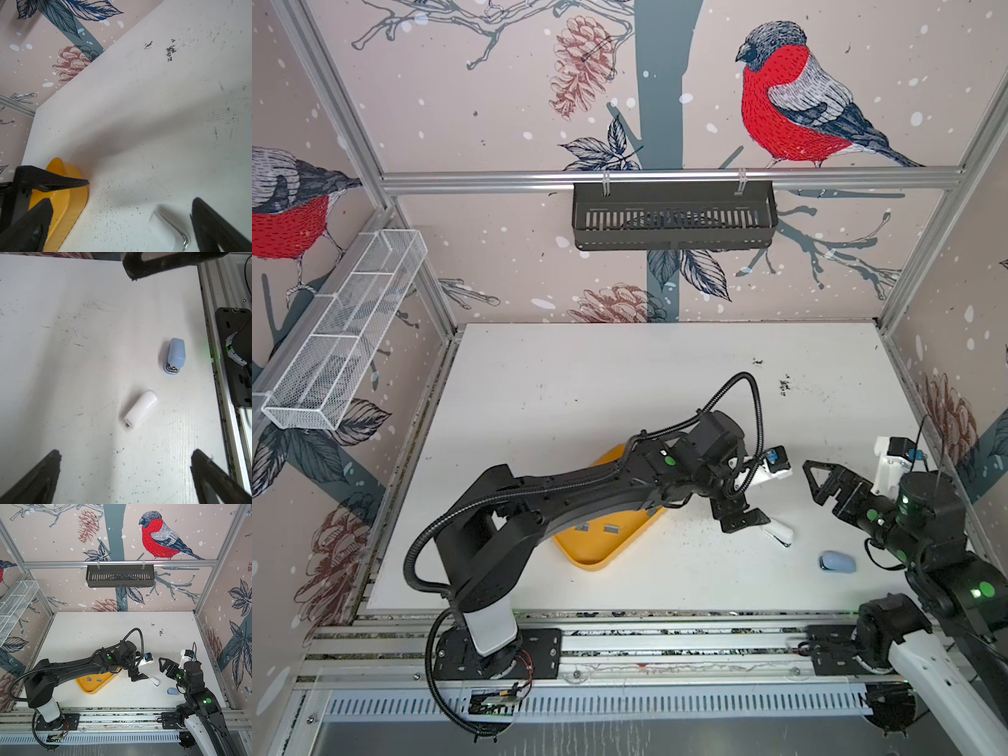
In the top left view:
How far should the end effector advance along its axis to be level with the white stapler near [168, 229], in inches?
2.3
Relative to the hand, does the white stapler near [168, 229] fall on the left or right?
right
